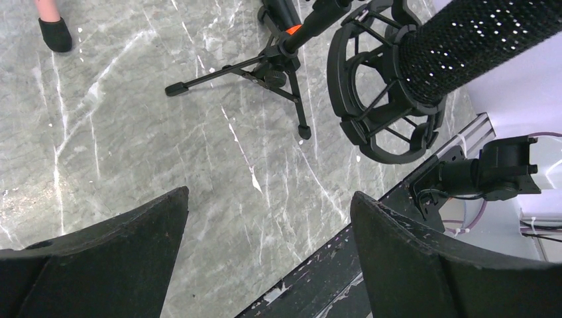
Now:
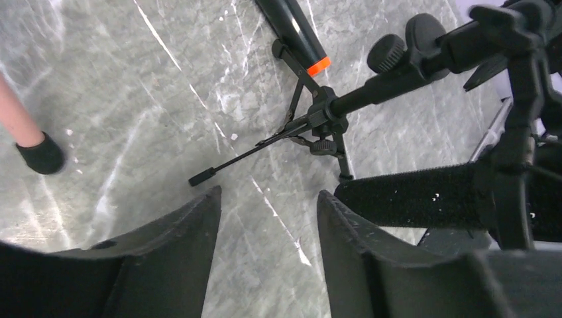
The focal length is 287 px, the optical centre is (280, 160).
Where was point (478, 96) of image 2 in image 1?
[451, 102]
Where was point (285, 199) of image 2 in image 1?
[247, 131]
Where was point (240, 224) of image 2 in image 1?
[203, 138]
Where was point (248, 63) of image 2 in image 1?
[235, 19]
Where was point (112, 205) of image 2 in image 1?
[102, 91]
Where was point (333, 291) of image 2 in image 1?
on the gripper
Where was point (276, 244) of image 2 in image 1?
[233, 164]
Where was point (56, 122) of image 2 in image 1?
[71, 20]
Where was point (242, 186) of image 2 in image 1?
[212, 109]
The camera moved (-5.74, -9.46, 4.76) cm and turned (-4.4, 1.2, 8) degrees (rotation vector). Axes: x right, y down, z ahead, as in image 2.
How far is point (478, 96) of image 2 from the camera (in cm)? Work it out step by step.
In image 1: (451, 102)
Lens distortion: small
Corrected for the turn = (451, 102) rotated by (4.4, -1.2, -8) degrees = (435, 56)
Disparity in x = 435 − 478 = -43 px
Pixels from centre = 435 − 280 = 155 px
Depth = (focal length × move right − pixels from centre × move ahead) ÷ disparity = (287 × (-5.74) − 155 × 4.76) ÷ (-43) = (-1647.38 − 737.8) ÷ (-43) = -2385.18 ÷ (-43) = 55.5 cm
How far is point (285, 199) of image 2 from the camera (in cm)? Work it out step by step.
In image 1: (247, 131)
Lens distortion: small
Corrected for the turn = (247, 131) rotated by (4.4, -1.2, -8) degrees = (235, 114)
Disparity in y = 114 − 199 = -85 px
Pixels from centre = 114 − 160 = -46 px
Depth = (focal length × move down − pixels from centre × move ahead) ÷ disparity = (287 × (-9.46) − (-46) × 4.76) ÷ (-85) = (-2715.02 − (-218.96)) ÷ (-85) = -2496.06 ÷ (-85) = 29.4 cm
